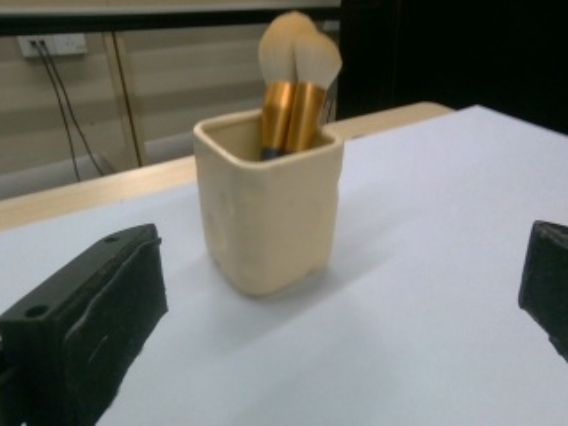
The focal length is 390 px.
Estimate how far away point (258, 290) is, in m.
0.269
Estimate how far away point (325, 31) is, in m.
1.742
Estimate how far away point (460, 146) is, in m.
0.528
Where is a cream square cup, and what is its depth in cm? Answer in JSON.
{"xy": [268, 199], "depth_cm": 22.7}
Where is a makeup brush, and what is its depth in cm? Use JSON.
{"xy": [318, 54], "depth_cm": 24.8}
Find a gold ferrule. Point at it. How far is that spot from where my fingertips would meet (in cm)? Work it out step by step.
Where the fingertips would meet: pixel (336, 238), depth ≈ 11.4 cm
Gold ferrule: pixel (279, 94), depth ≈ 26.6 cm
Forward = object depth − fingertip depth = 26.6 − 11.4 = 15.2 cm
Right of the fingertips ≈ -2.7 cm
Down from the fingertips ≈ -8.9 cm
Total distance = √(forward² + right² + down²) = √(15.2² + (-2.7)² + (-8.9)²) = 17.8 cm
